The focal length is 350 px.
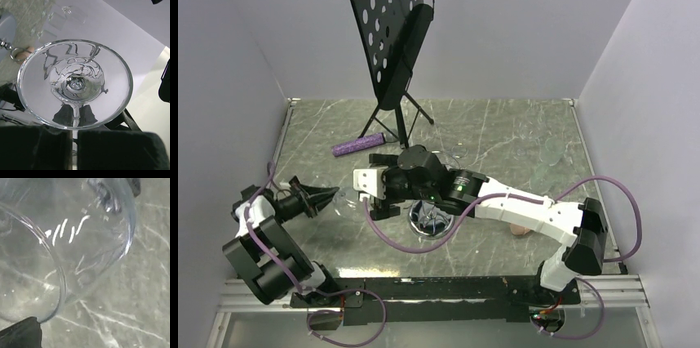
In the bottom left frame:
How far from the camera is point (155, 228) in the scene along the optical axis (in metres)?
0.494

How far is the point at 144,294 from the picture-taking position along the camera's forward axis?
0.463m

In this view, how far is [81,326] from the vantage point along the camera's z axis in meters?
0.423

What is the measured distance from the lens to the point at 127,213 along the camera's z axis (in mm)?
202

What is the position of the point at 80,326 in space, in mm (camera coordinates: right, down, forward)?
(-5, 77, 422)

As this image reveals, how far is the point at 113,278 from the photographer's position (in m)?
0.453

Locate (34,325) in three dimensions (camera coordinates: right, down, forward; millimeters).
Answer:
(-20, 26, 147)

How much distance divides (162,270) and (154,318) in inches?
2.78

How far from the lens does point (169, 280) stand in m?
0.481

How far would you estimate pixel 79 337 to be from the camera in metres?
0.418

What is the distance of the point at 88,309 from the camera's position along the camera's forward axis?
43.1 cm

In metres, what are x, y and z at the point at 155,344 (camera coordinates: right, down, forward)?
(0.094, 0.109, 0.451)

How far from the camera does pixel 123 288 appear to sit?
454 millimetres
